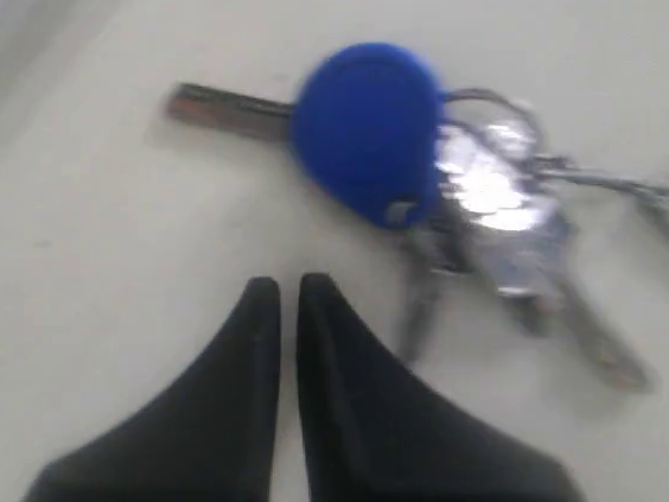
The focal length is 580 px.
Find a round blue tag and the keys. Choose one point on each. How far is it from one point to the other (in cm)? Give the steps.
Round blue tag: pixel (367, 134), depth ≈ 12.1 cm
Keys: pixel (491, 210), depth ≈ 12.0 cm
Gap in the image plane ≈ 3.0 cm
Depth gap = 12.1 − 12.0 = 0.1 cm
Total distance = √(gap in the image plane² + depth gap²) = √(3.0² + 0.1²) = 3.0 cm
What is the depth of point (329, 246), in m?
0.127
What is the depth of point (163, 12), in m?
0.138
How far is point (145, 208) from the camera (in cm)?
13.3
